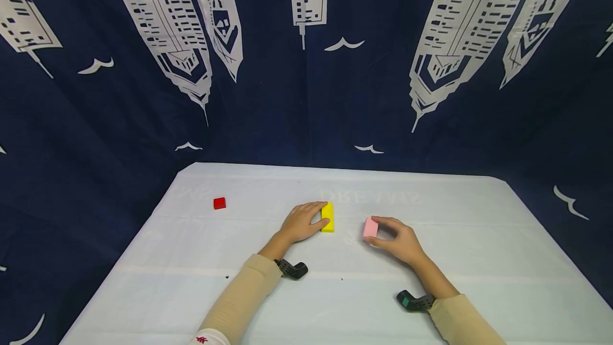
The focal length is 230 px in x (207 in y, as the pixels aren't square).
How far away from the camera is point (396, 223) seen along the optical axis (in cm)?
49.8

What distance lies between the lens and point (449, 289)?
1.344 feet

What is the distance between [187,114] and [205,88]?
11.2cm

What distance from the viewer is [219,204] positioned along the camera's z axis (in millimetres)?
620

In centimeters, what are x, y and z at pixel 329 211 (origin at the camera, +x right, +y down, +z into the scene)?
(7.5, 11.3, 59.5)

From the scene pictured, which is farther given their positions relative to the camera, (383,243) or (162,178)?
(162,178)

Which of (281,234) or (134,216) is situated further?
(134,216)

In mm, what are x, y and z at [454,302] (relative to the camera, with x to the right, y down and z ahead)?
(255, 239, 379)

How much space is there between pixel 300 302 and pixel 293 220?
7.25 inches

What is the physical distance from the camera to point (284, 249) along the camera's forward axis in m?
0.488

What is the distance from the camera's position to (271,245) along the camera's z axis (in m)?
0.493

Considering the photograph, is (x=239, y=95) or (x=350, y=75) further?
(x=239, y=95)

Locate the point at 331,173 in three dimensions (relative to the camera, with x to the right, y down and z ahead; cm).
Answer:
(9.9, 0.0, 72.6)

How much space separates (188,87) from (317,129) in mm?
346

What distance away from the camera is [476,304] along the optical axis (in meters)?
0.417

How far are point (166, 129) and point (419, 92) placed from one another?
64.7cm

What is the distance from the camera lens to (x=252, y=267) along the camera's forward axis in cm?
44.0

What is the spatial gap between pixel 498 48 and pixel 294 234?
0.557m

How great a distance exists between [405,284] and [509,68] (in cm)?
50.9

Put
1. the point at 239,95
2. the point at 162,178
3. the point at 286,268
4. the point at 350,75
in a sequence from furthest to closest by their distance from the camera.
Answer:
1. the point at 162,178
2. the point at 239,95
3. the point at 350,75
4. the point at 286,268

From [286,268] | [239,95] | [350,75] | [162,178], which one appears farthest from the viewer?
[162,178]

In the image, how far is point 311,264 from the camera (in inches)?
19.32

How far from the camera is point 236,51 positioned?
461mm
